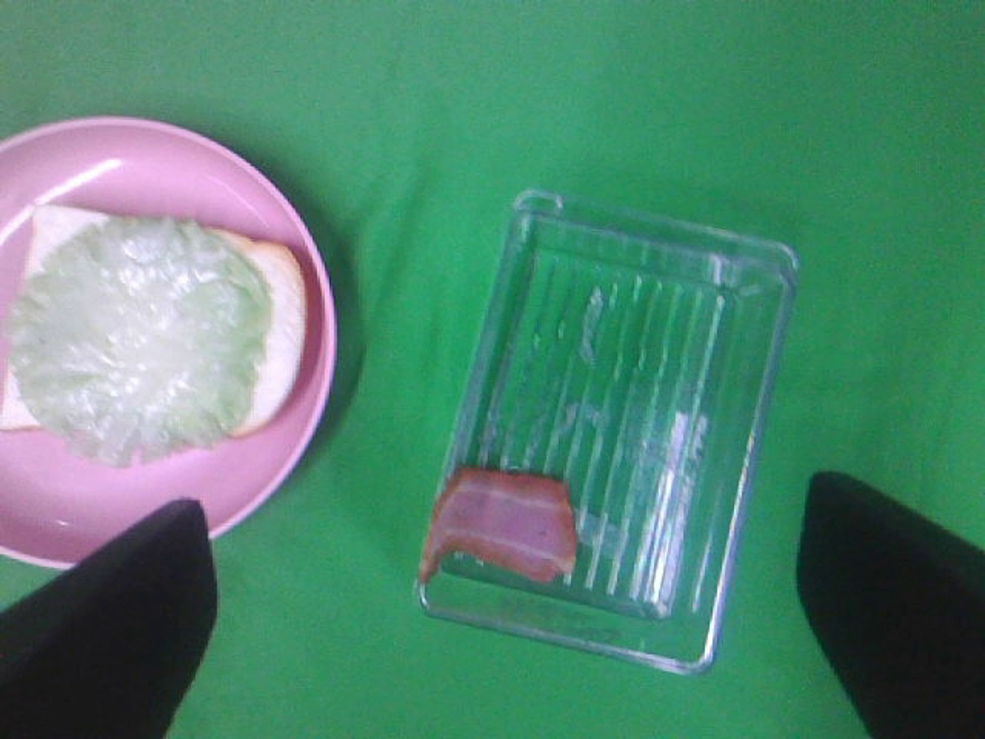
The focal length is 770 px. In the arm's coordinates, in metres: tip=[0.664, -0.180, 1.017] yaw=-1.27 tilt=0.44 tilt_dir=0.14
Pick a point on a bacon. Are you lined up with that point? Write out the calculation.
Bacon: at (511, 519)
Going straight down, the gripper lands at: (439, 442)
Offset right in the image ~ 0.035 m
Offset up in the image ~ -0.037 m
Image right, in the arm's axes = (cos(yaw), sin(yaw)) = (cos(-1.27), sin(-1.27)) = (0.296, -0.955)
Image up, in the arm's axes = (-sin(yaw), cos(yaw)) = (0.955, 0.296)
Move = offset right * image right + offset up * image up = 0.035 * (0.296, -0.955) + (-0.037) * (0.955, 0.296) = (-0.025, -0.044) m
New position = tip + move = (0.664, -0.180) + (-0.025, -0.044) = (0.639, -0.224) m
Distance to move = sqrt((-0.025)**2 + (-0.044)**2) = 0.051 m
Lined up (within 0.02 m)? 0.051 >= 0.02, so no
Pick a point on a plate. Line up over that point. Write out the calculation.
Plate: at (66, 504)
Going straight down, the gripper lands at: (439, 442)
Offset right in the image ~ -0.175 m
Offset up in the image ~ -0.027 m
Image right, in the arm's axes = (cos(yaw), sin(yaw)) = (cos(-1.27), sin(-1.27)) = (0.296, -0.955)
Image up, in the arm's axes = (-sin(yaw), cos(yaw)) = (0.955, 0.296)
Move = offset right * image right + offset up * image up = -0.175 * (0.296, -0.955) + (-0.027) * (0.955, 0.296) = (-0.078, 0.159) m
New position = tip + move = (0.664, -0.180) + (-0.078, 0.159) = (0.586, -0.021) m
Distance to move = sqrt((-0.078)**2 + 0.159**2) = 0.177 m
Lined up before the move (within 0.02 m)? 0.177 >= 0.02, so no
